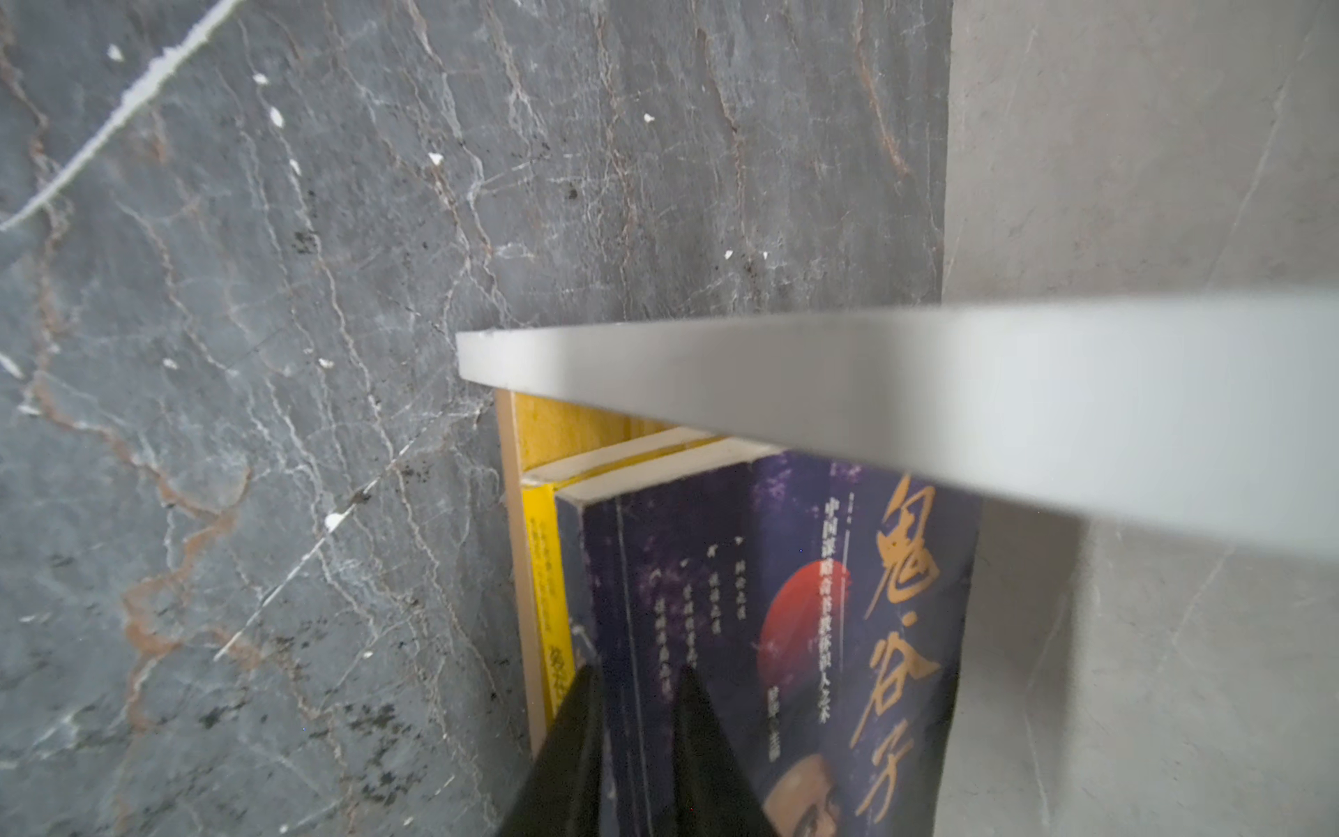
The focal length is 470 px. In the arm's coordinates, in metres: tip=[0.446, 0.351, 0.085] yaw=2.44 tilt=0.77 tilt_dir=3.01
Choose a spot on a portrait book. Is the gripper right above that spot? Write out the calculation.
Portrait book: at (796, 616)
Where the gripper would land: (647, 686)
Offset right in the image ≈ 0.038 m
Offset up in the image ≈ 0.006 m
Image right, in the arm's axes = (cos(yaw), sin(yaw)) = (cos(2.44), sin(2.44)) = (-0.764, 0.645)
Image up, in the arm's axes = (-sin(yaw), cos(yaw)) = (-0.645, -0.764)
Move = offset right × image right + offset up × image up = 0.038 × (-0.764, 0.645) + 0.006 × (-0.645, -0.764) = (-0.033, 0.020) m
Target = tip + move = (0.446, 0.351) + (-0.033, 0.020) = (0.413, 0.371) m
Length of the move = √((-0.033)² + 0.020²) = 0.039 m
Lined up (within 0.02 m)? 0.039 ≥ 0.02, so no
